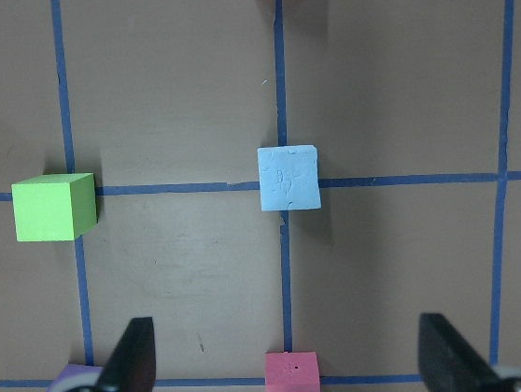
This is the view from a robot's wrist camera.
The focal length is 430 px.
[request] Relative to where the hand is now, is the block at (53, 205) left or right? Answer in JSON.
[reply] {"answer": "left"}
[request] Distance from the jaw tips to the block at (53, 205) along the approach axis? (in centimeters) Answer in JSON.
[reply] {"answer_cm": 27.8}
